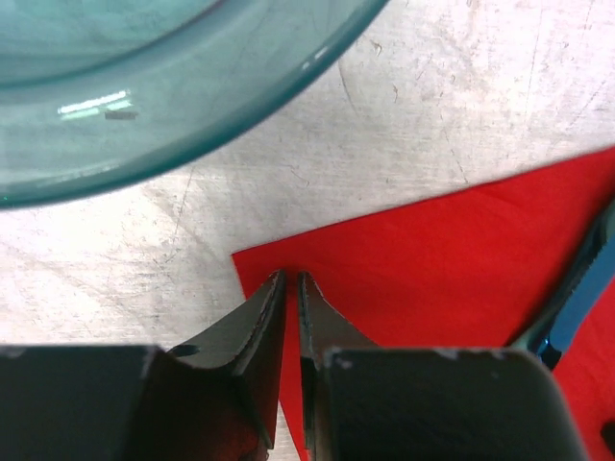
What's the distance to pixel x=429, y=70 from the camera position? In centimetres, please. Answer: About 13.9 centimetres.
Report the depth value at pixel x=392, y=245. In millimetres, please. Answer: It's about 157 millimetres away.
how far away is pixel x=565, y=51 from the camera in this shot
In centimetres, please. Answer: Around 14.5 centimetres.
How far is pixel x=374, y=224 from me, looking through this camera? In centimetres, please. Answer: It's roughly 15.3 centimetres from the lens.
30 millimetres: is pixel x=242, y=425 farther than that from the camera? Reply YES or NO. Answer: YES.
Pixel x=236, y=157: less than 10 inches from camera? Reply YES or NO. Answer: YES.
